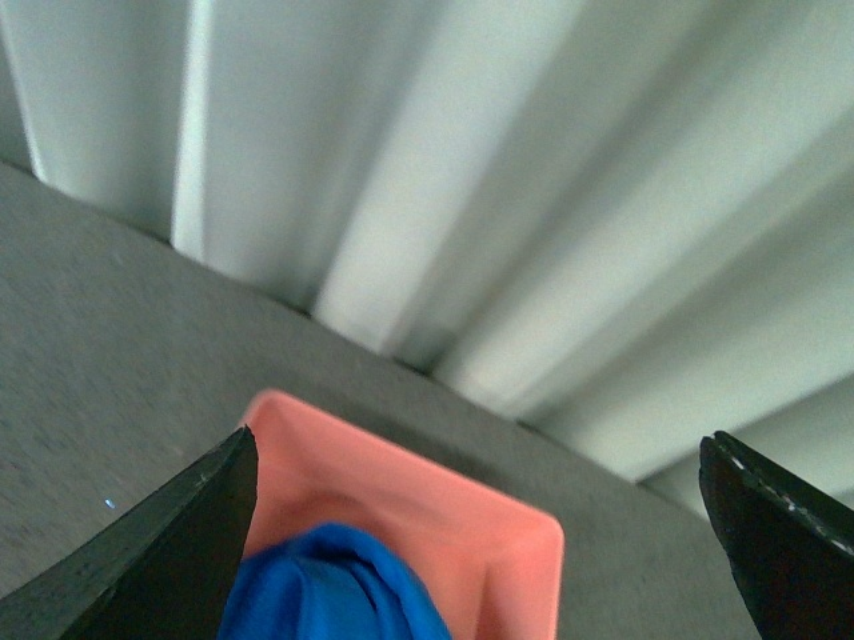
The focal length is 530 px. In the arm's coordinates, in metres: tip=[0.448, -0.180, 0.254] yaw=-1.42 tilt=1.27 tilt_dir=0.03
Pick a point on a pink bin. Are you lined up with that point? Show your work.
Pink bin: at (441, 514)
Where the gripper would land if lowered vertically: below the picture
Offset right in the picture ≈ 0.135 m
Offset up in the picture ≈ 0.123 m
Picture right, in the arm's axes = (cos(yaw), sin(yaw)) = (cos(-1.42), sin(-1.42)) = (0.150, -0.989)
Picture up, in the arm's axes = (-sin(yaw), cos(yaw)) = (0.989, 0.150)
Move = offset right * picture right + offset up * picture up = 0.135 * (0.150, -0.989) + 0.123 * (0.989, 0.150) = (0.142, -0.115) m
Goal = tip + move = (0.448, -0.180) + (0.142, -0.115) = (0.590, -0.295) m
Distance to move = sqrt(0.142^2 + (-0.115)^2) = 0.183 m
Lined up (within 0.02 m)? 0.183 >= 0.02, so no
